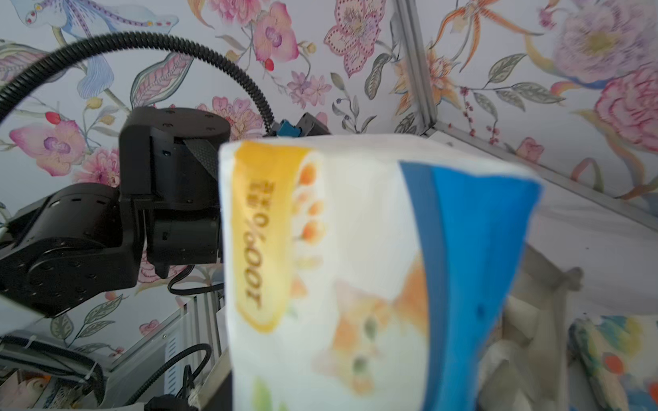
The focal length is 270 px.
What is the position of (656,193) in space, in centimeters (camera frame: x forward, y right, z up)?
(39.4, 51.0, 1.7)

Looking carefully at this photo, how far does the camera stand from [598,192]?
1.474 feet

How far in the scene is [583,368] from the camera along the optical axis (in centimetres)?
32.4

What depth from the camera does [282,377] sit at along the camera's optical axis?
0.064 m

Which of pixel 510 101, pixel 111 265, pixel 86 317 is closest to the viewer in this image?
pixel 111 265

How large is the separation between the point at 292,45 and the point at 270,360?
0.549m

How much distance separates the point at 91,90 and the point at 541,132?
0.808m

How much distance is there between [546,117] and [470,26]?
22.1cm

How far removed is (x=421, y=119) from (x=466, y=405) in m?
0.749

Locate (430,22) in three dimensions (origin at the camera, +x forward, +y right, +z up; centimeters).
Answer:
(56.7, 23.0, 38.6)

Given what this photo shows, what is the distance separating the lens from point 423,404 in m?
0.059

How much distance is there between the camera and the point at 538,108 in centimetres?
48.4

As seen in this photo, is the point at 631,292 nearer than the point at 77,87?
Yes

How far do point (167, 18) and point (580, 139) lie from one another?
0.726 meters

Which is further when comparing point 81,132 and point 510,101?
point 510,101

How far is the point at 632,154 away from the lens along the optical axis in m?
0.393

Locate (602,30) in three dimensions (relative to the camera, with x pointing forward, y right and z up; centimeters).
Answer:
(33.5, 37.7, 22.4)

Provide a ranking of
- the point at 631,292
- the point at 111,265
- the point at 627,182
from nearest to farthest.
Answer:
the point at 111,265 → the point at 631,292 → the point at 627,182

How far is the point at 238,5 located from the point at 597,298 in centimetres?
69.5

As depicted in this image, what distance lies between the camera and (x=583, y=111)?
41.8cm

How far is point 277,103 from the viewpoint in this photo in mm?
552

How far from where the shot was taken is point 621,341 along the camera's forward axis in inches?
11.77

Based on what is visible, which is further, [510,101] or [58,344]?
[58,344]
